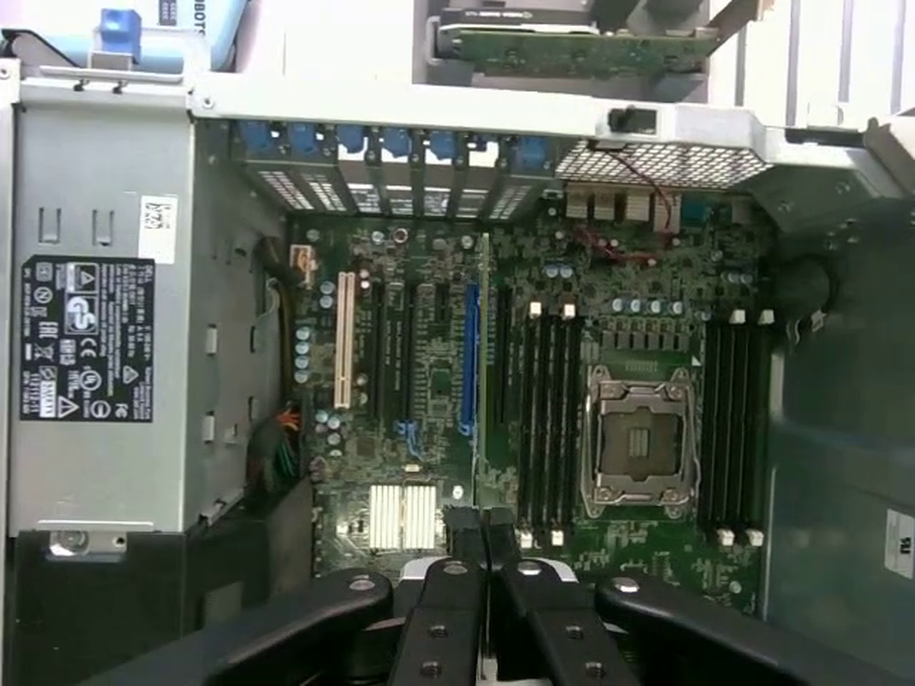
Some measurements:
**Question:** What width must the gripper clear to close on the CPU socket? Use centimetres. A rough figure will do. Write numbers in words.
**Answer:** Seven centimetres

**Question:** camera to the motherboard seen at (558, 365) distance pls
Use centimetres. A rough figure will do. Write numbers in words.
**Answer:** Thirty-seven centimetres

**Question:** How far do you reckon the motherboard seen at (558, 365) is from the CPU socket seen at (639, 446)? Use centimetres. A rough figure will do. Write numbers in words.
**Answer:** Eight centimetres

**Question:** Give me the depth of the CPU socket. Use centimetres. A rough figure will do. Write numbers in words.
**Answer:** Thirty-eight centimetres

